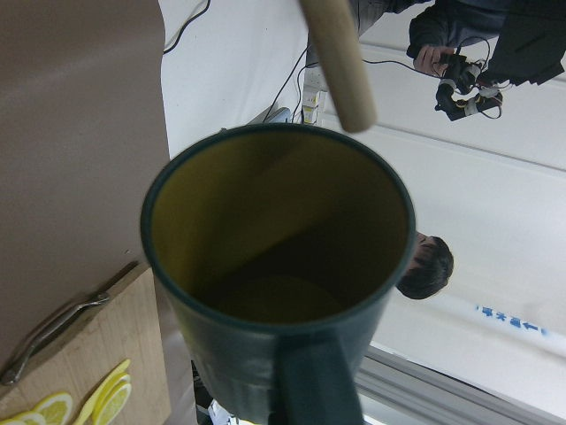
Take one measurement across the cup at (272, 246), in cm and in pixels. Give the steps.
True span ≈ 9.8 cm
Endpoints: (225, 408), (307, 127)
Apparent span = √((307 − 225)² + (408 − 127)²) = 293 px
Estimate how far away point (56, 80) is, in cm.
31.5
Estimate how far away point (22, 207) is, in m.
0.322
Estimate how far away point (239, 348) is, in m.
0.098
